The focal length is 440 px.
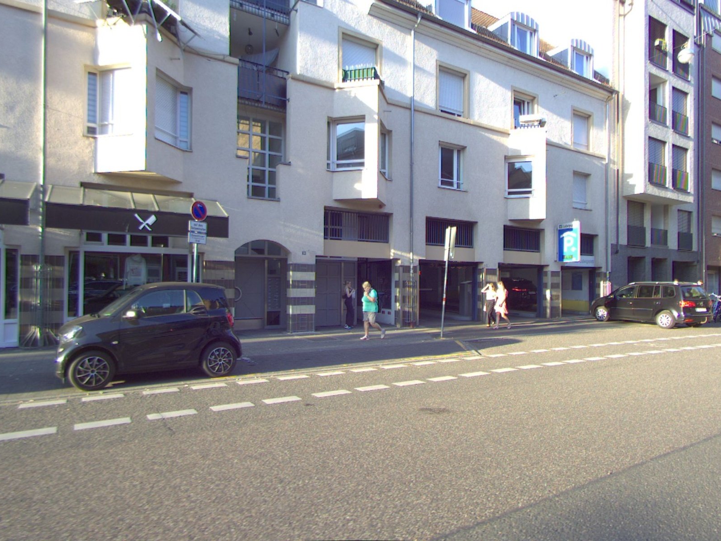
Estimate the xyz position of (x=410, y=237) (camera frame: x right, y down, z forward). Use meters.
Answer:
(1.76, -1.11, 15.57)

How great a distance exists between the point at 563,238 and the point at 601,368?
40.7 ft

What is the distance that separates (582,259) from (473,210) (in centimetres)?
757

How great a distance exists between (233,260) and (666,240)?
2381cm

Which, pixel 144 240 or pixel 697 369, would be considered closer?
pixel 697 369

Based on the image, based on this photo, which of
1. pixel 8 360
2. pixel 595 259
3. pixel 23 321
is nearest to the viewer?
pixel 8 360

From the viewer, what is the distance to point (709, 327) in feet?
49.6

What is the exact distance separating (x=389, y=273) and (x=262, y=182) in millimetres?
5449

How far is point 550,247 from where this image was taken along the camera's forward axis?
19.6 meters

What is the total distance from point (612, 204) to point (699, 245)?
30.1 ft

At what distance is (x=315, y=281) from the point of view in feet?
50.3

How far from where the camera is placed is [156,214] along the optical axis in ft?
33.6

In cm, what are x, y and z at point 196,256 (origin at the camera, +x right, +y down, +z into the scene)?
(-447, -38, 1212)

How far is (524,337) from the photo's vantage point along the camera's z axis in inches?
499

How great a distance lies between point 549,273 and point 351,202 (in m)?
10.3

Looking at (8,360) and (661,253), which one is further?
(661,253)

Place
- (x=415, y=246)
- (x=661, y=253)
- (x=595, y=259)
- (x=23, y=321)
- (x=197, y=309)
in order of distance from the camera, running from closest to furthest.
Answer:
(x=197, y=309), (x=23, y=321), (x=415, y=246), (x=595, y=259), (x=661, y=253)

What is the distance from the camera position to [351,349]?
1015cm

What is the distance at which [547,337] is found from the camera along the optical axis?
12523mm

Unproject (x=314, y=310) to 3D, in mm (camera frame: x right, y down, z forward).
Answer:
(-1600, 1334, 15285)

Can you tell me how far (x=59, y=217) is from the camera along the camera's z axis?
365 inches

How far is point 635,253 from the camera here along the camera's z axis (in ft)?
78.2

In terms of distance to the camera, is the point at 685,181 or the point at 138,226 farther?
the point at 685,181
